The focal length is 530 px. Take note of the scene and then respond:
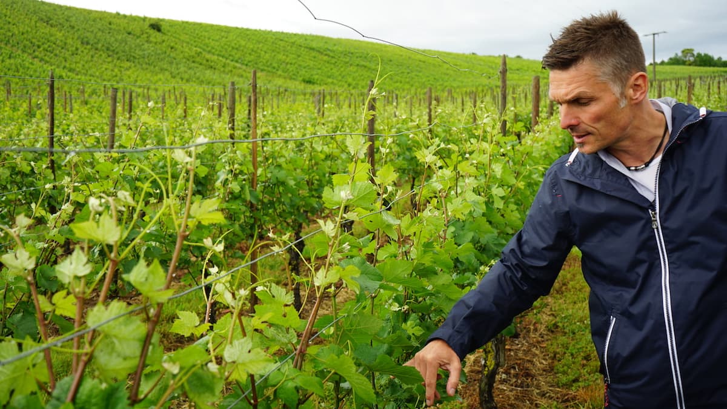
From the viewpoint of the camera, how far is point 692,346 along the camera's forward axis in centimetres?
147

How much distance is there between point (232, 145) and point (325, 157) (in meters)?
1.63

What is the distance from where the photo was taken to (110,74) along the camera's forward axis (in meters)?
32.8

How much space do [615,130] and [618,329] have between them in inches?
23.5

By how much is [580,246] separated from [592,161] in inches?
10.6

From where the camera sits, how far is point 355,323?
152cm

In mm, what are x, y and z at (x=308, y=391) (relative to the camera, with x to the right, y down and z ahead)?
(-160, 539, 1530)

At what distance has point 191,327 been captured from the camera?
4.44 feet

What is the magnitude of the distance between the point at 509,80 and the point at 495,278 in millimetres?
45999

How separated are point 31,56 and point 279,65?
17.0 metres

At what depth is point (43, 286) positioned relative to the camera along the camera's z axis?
1939 mm

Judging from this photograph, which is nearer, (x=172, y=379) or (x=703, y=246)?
(x=172, y=379)

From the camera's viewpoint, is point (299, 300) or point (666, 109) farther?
point (299, 300)

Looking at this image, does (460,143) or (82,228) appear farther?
(460,143)

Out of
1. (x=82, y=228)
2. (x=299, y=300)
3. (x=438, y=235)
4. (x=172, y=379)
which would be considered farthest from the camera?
(x=299, y=300)

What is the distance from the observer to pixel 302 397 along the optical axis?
1.49m

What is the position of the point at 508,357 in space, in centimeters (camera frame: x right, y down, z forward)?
(112, 119, 411)

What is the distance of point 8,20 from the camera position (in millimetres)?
35781

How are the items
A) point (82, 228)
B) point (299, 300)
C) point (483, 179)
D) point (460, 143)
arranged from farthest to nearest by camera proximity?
point (460, 143)
point (299, 300)
point (483, 179)
point (82, 228)

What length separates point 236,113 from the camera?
10.4m

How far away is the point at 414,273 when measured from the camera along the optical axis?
1868 mm

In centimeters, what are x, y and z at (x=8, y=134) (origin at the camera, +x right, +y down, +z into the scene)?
(-449, -89, 671)

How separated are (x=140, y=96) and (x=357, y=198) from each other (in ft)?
101
